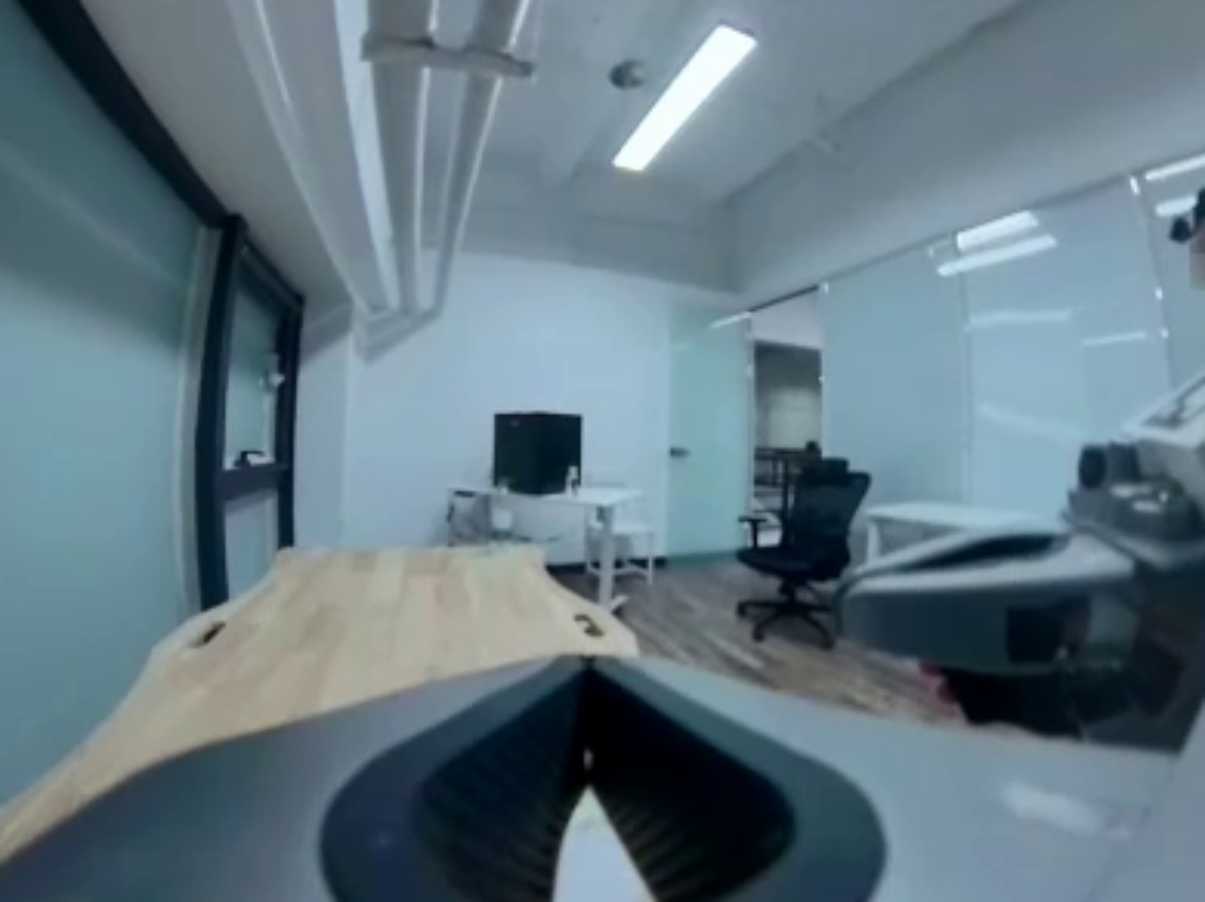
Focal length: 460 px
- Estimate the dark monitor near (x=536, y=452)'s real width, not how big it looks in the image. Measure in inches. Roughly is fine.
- Approx. 21 inches
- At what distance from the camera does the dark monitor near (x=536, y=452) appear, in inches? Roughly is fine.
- Approx. 106 inches
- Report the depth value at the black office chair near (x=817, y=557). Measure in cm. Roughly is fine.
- Approx. 252 centimetres
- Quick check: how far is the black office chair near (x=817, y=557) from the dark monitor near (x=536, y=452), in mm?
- Approx. 1777 millimetres
